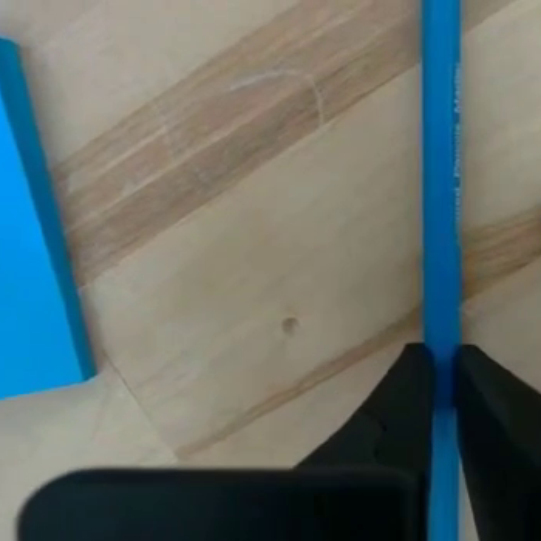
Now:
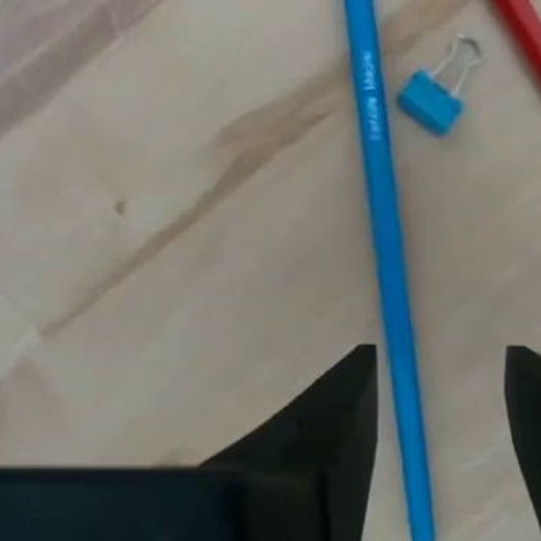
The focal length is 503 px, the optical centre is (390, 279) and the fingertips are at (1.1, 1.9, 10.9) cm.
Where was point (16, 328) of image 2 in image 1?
[148, 445]
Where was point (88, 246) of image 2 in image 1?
[246, 364]
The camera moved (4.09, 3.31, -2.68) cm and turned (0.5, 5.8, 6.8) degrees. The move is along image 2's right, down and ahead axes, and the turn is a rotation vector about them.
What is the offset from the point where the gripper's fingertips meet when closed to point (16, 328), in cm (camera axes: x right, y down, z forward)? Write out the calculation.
Same point in image 1: (148, 445)
Lens distortion: small
Corrected for the turn = (148, 445) rotated by (-0.5, -5.8, -6.8) degrees = (105, 491)
Parallax in y = 491 − 328 = 163 px
Pixels from centre = 491 − 279 = 212 px
Depth = (focal length × move down − pixels from centre × move ahead) ÷ parallax = (503 × 3.31 − 212 × (-2.68)) ÷ 163 = (1664.93 − (-568.16)) ÷ 163 = 2233.09 ÷ 163 = 13.7 cm
Right of the camera = (x − centre x) × depth ÷ focal length = (16 − 390) × 13.7 ÷ 503 = -10.2 cm
Down from the camera = (y − centre y) × depth ÷ focal length = (328 − 279) × 13.7 ÷ 503 = 1.3 cm
From the fingertips = (right, down, depth) − fingertips = (-10.2, 1.3, 13.7) − (1.1, 1.9, 10.9) = (-11.3, -0.6, 2.8) cm
Between the fingers? no
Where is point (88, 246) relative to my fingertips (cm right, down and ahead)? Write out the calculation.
Same point in image 1: (246, 364)
Lens distortion: small
Corrected for the turn = (246, 364) rotated by (-0.5, -5.8, -6.8) degrees = (201, 392)
Parallax in y = 392 − 246 = 146 px
Pixels from centre = 392 − 279 = 113 px
Depth = (focal length × move down − pixels from centre × move ahead) ÷ parallax = (503 × 3.31 − 113 × (-2.68)) ÷ 146 = (1664.93 − (-302.84)) ÷ 146 = 1967.77 ÷ 146 = 13.5 cm
Right of the camera = (x − centre x) × depth ÷ focal length = (88 − 390) × 13.5 ÷ 503 = -8.1 cm
Down from the camera = (y − centre y) × depth ÷ focal length = (246 − 279) × 13.5 ÷ 503 = -0.9 cm
From the fingertips = (right, down, depth) − fingertips = (-8.1, -0.9, 13.5) − (1.1, 1.9, 10.9) = (-9.2, -2.8, 2.6) cm
Between the fingers? no
